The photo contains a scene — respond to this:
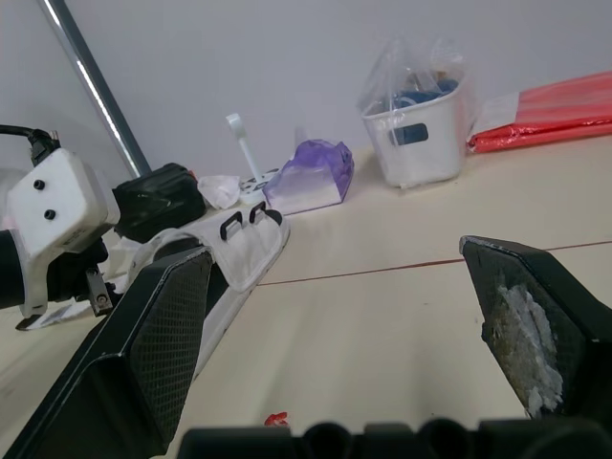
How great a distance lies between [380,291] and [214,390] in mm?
126

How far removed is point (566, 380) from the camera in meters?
0.061

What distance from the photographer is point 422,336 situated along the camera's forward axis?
21.1cm

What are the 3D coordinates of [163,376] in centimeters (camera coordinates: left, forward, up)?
(2.7, 7.0, -2.7)

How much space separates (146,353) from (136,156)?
1.051 meters

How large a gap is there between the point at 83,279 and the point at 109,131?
0.848m

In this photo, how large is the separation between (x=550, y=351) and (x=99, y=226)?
0.685 feet

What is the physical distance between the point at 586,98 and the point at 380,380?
417 millimetres

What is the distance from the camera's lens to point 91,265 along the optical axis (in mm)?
251

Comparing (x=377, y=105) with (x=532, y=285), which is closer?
(x=532, y=285)

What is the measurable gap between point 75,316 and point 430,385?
383mm

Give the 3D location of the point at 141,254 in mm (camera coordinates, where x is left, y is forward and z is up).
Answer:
(152, 340, -19)

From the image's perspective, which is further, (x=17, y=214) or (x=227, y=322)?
(x=227, y=322)

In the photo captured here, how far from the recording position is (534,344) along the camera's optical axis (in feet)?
0.227

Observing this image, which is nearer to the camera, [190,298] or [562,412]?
[562,412]

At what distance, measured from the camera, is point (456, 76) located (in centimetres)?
40.1

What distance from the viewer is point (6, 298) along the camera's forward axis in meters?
0.217

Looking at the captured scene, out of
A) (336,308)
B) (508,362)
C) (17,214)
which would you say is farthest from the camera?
(336,308)

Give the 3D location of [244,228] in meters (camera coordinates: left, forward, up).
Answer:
(0.062, 0.367, 0.006)

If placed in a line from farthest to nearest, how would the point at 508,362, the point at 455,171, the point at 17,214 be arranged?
the point at 455,171
the point at 17,214
the point at 508,362

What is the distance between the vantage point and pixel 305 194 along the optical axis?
1.490 feet

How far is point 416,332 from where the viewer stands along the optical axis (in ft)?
0.708

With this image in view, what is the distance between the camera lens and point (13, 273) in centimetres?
21.4
